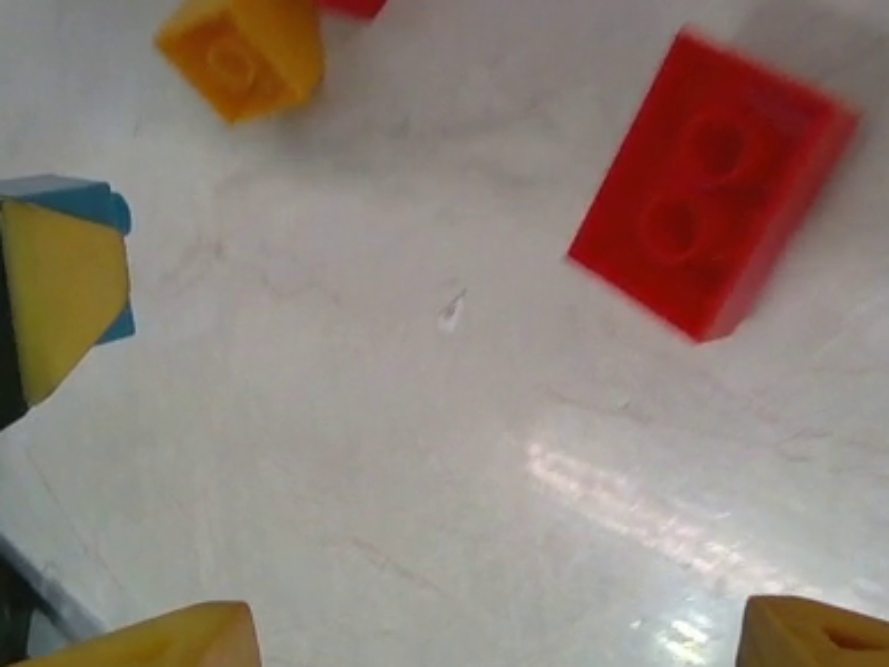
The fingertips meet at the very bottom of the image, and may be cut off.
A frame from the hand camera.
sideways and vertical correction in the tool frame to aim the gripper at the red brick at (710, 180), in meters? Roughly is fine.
Move 0.04m right and 0.02m up.
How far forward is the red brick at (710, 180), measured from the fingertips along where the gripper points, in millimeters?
Still 87mm.
